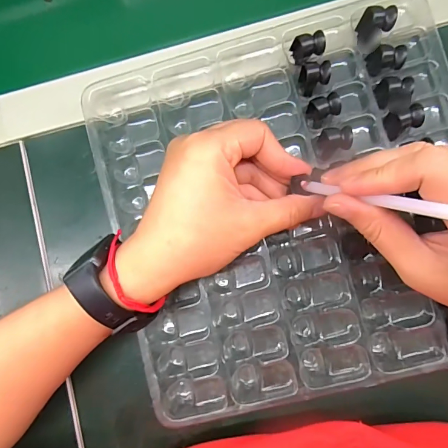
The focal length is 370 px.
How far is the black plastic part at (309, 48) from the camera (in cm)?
26.1
